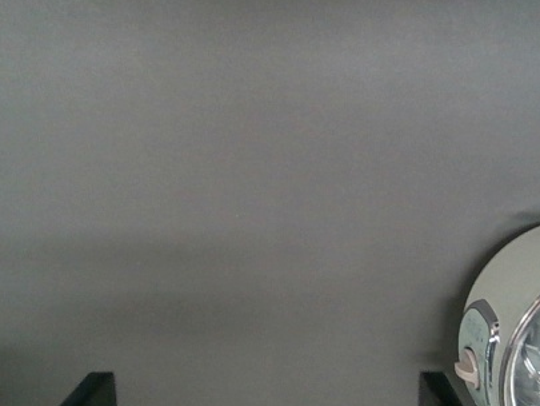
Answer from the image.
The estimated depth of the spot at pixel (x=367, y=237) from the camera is 0.565 m.
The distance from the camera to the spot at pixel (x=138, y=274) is 0.591 m.
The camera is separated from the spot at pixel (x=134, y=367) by 0.612 m.
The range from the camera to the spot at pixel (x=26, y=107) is 0.565 m.
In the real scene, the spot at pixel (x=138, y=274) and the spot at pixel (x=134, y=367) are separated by 0.116 m, point to point.
